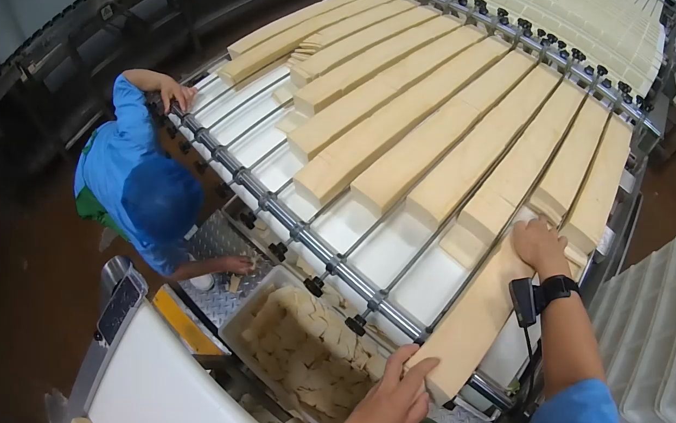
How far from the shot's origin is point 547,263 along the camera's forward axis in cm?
41.2

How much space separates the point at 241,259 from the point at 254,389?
22.24 inches

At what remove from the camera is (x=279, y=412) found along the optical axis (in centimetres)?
115.0

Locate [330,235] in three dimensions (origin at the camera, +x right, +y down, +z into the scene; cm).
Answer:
(-1.3, 4.3, 60.0)

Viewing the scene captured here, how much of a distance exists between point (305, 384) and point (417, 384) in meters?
0.970

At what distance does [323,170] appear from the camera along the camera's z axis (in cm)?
62.9

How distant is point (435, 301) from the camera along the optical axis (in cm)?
51.9

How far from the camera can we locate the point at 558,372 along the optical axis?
0.307 m

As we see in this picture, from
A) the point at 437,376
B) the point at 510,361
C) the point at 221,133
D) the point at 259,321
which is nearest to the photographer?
the point at 437,376

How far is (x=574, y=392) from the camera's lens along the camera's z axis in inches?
10.42

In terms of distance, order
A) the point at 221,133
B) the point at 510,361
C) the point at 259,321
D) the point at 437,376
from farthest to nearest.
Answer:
1. the point at 259,321
2. the point at 221,133
3. the point at 510,361
4. the point at 437,376

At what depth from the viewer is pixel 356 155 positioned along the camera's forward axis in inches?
25.14

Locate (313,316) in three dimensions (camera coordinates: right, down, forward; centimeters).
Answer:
(-10.7, 41.3, 128.6)

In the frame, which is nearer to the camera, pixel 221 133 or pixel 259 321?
pixel 221 133

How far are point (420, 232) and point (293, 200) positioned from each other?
25.5cm

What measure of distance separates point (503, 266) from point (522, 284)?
83 mm

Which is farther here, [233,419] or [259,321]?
[259,321]

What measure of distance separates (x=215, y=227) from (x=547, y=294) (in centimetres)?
142.0

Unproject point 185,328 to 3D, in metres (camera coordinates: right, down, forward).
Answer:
(-0.773, 0.540, 1.446)

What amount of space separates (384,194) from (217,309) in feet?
3.965

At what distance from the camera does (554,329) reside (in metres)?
0.342

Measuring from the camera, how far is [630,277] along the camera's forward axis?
0.878 meters
